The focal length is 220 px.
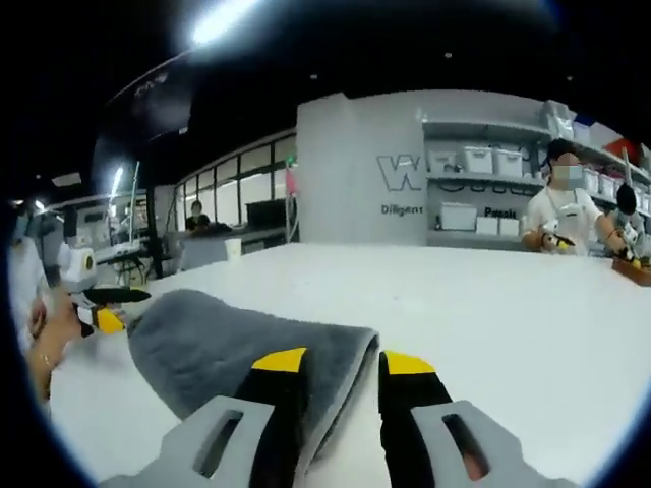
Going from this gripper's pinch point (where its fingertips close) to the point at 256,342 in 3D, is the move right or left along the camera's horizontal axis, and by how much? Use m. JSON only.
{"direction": "left", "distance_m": 0.102}

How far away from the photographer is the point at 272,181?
3.839 m

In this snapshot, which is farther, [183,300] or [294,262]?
[294,262]

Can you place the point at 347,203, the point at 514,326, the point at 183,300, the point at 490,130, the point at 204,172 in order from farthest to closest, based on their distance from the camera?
1. the point at 204,172
2. the point at 347,203
3. the point at 490,130
4. the point at 183,300
5. the point at 514,326

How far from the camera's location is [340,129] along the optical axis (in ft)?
8.269

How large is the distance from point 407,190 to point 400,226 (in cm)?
45.1

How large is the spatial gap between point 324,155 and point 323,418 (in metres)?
2.918

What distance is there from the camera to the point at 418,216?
2.440 m

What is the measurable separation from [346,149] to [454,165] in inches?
55.25

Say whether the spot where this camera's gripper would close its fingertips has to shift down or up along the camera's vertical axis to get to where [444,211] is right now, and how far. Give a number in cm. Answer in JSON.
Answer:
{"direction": "up", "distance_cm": 47.2}

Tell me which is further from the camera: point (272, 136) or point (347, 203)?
point (272, 136)

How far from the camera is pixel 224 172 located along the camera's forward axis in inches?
172.76

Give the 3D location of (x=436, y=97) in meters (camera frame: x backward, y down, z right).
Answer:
(-2.003, -2.018, 1.284)

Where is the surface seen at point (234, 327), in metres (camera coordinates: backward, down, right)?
(-0.242, 0.096, -0.132)

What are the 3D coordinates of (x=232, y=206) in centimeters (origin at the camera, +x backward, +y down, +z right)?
(-440.9, -106.3, -238.5)

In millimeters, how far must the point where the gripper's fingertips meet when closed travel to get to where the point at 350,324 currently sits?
188

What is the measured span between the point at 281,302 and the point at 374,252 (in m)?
0.509

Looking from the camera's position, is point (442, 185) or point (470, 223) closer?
point (470, 223)

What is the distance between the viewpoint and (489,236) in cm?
170.6

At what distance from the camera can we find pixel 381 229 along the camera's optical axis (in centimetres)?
266.8

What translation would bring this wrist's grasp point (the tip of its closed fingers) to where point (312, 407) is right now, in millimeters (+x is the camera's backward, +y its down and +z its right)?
(-8, 64, -30)

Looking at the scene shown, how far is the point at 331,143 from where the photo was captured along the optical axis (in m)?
2.603

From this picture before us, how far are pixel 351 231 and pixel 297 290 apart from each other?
2.321m

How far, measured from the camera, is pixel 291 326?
0.790ft

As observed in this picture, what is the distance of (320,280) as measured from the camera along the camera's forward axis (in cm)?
52.8

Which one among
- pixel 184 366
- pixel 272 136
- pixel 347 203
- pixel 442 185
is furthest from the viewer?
pixel 272 136

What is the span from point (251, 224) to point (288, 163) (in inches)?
54.91
